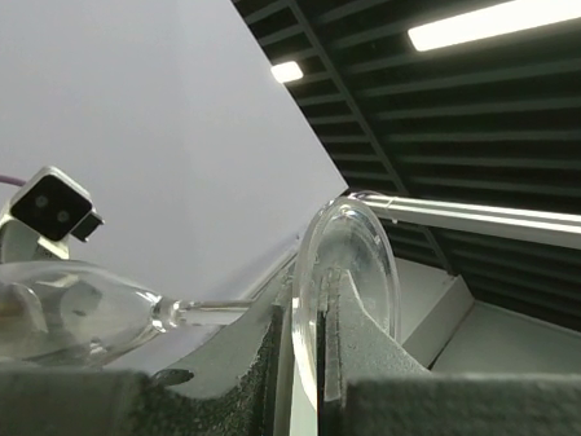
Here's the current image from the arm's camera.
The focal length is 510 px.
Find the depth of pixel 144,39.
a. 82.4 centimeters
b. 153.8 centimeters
a
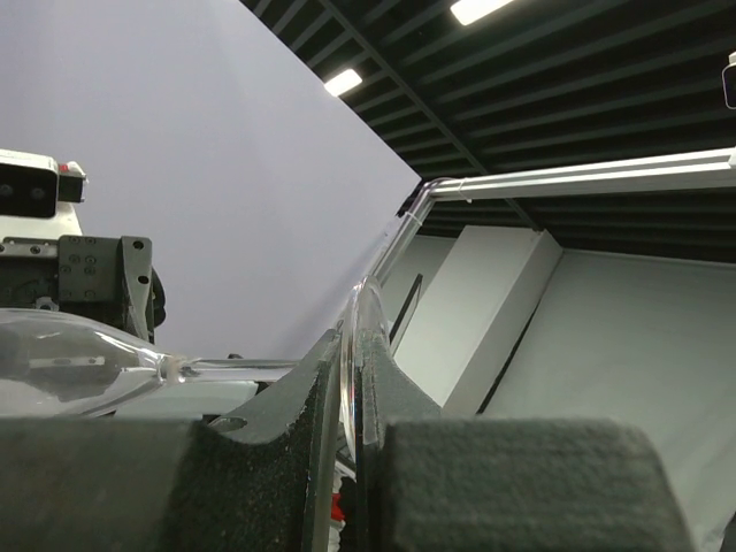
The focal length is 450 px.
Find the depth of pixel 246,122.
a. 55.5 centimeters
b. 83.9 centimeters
b
